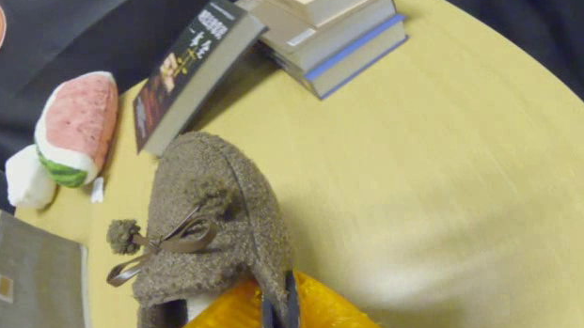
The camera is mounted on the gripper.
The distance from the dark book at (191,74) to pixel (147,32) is 15.2 inches.
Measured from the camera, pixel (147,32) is 23.6 inches away.
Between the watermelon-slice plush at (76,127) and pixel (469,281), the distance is 23.3 inches.
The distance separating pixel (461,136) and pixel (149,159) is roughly 17.2 inches.
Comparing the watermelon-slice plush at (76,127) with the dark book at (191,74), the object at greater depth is the watermelon-slice plush.
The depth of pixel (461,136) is 10.7 inches.
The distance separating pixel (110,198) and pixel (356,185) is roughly 15.4 inches.
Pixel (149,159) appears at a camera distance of 17.6 inches.
